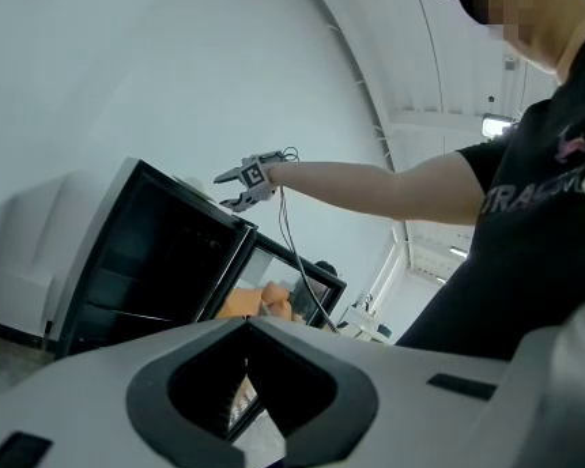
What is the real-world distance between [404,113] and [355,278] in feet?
6.912

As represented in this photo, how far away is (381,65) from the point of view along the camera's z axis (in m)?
1.600

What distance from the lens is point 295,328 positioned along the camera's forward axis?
0.099 metres

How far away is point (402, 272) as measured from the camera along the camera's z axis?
429.8 centimetres

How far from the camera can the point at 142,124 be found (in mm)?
626

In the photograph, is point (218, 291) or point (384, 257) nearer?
point (218, 291)

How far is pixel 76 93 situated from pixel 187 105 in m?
0.481

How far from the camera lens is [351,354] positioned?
0.249 ft

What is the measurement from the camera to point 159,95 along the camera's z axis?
64.1 cm

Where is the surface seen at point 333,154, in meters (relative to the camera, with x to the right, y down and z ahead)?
(0.372, -0.669, 1.702)

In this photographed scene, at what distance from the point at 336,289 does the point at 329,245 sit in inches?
53.78

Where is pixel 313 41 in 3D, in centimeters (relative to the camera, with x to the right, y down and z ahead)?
(24.8, -146.7, 122.8)

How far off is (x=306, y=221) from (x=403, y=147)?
185.7 cm

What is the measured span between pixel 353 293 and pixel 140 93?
314.5 cm

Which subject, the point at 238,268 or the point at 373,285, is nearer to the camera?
the point at 238,268

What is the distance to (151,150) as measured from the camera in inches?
27.30

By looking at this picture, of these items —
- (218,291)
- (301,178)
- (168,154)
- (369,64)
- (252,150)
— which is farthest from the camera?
(369,64)

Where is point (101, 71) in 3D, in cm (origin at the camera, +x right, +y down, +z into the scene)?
(-69.3, -62.2, 41.6)

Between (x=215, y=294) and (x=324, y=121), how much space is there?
4.956 ft

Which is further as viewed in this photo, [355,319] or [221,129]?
[355,319]

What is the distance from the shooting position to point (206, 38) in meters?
0.693

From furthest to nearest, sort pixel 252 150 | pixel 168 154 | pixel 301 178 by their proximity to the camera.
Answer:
1. pixel 252 150
2. pixel 168 154
3. pixel 301 178

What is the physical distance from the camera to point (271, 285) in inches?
25.91
